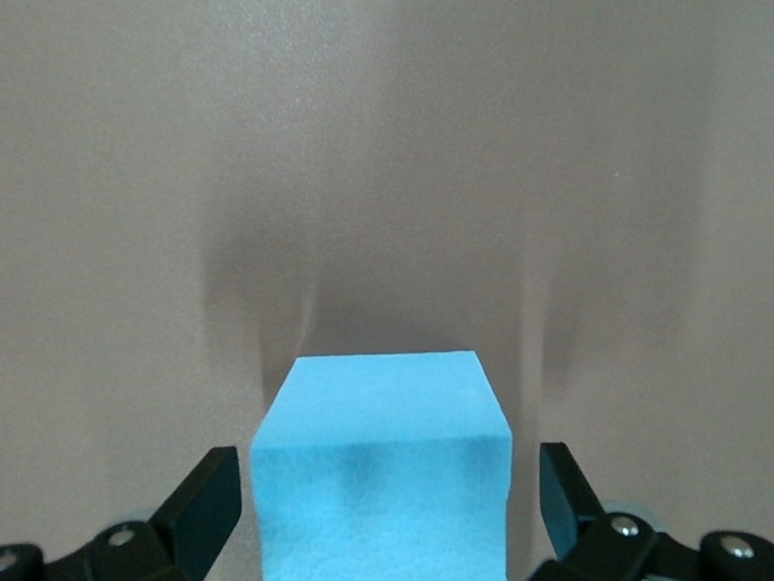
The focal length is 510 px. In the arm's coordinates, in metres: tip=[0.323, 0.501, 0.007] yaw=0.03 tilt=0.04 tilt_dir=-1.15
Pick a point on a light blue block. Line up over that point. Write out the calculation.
Light blue block: at (381, 452)
Going straight down, the gripper lands at: (390, 453)
Offset right in the image ~ 0.001 m
Offset up in the image ~ 0.026 m
Image right, in the arm's axes = (cos(yaw), sin(yaw)) = (cos(0.03), sin(0.03)) = (1.000, 0.030)
Image up, in the arm's axes = (-sin(yaw), cos(yaw)) = (-0.030, 1.000)
Move = offset right * image right + offset up * image up = 0.001 * (1.000, 0.030) + 0.026 * (-0.030, 1.000) = (0.000, 0.026) m
New position = tip + move = (0.323, 0.501) + (0.000, 0.026) = (0.323, 0.527) m
Length of the move = sqrt(0.000**2 + 0.026**2) = 0.026 m
Lined up already (within 0.02 m)? 0.026 >= 0.02, so no
